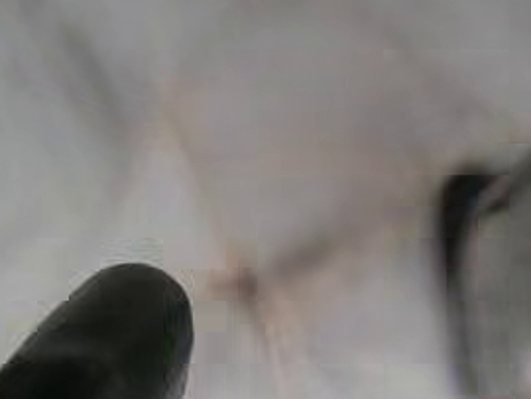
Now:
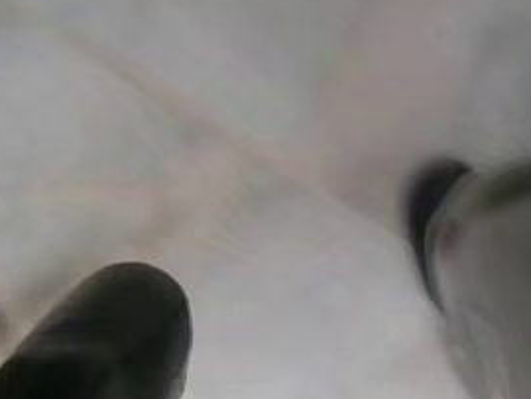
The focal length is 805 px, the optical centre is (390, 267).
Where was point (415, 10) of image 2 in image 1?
out of view
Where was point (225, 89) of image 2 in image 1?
[494, 70]
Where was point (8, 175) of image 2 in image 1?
[275, 143]
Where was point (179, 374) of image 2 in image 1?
on the gripper
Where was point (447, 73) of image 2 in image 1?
out of view
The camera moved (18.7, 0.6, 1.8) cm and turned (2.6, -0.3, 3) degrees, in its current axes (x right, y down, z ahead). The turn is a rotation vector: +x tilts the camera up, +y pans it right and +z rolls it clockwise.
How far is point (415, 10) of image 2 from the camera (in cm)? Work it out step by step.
Match in image 1: out of view, so can't triangulate
Depth ≈ 55.4 cm
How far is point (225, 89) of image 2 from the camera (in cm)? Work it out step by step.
Match in image 1: (494, 70)
Lens distortion: small
Without the rotation = (494, 70) rotated by (-2.6, 0.3, -3) degrees = (488, 103)
Shift in x = 488 - 225 = 263 px
Pixels from centre = 488 - 390 = 98 px
Depth = (focal length * move right - pixels from centre * move ahead) / shift = (805 * 18.7 - 98 * 1.8) / 263 = (15053.5 - 176.4) / 263 = 14877.1 / 263 = 56.6 cm
